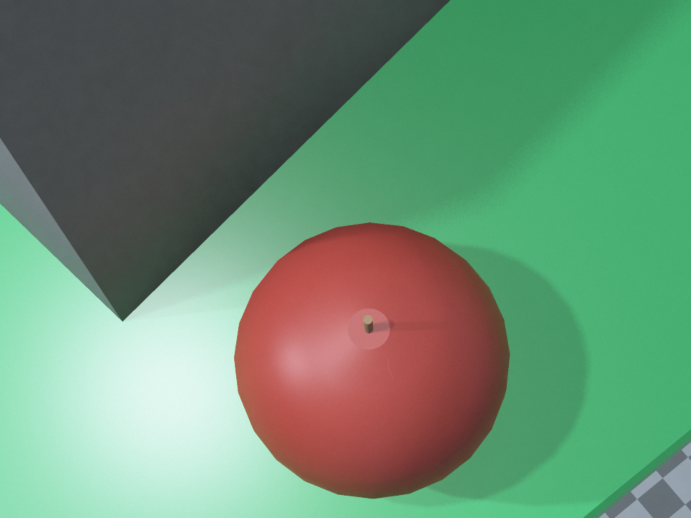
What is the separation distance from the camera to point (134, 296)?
1.726 feet

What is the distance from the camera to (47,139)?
0.396 meters

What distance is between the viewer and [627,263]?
1.753 ft

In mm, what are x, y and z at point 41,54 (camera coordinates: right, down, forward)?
(-66, -44, 363)

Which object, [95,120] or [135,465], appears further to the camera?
[135,465]

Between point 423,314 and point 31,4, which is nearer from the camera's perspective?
point 31,4

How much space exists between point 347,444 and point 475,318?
0.050 m

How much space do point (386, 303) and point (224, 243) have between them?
99mm

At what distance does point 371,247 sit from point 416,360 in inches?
1.42

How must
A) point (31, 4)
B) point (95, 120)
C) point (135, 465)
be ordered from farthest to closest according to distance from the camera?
point (135, 465) > point (95, 120) > point (31, 4)

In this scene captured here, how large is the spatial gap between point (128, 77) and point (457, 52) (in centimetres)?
17.7

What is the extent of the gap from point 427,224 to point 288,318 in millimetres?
93

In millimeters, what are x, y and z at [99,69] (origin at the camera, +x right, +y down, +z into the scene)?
(-57, -44, 391)

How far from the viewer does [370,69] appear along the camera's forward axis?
0.549m

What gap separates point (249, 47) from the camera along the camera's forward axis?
1.488ft

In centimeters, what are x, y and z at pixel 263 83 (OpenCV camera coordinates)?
(-2.4, -5.0, 48.1)

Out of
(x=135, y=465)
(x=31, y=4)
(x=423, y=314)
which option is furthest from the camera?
(x=135, y=465)

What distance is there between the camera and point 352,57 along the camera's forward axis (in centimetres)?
52.6

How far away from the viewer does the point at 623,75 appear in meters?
0.553

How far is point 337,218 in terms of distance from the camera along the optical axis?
1.779ft

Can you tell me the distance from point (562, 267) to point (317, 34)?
0.113 m

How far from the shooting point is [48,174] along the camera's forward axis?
410 millimetres
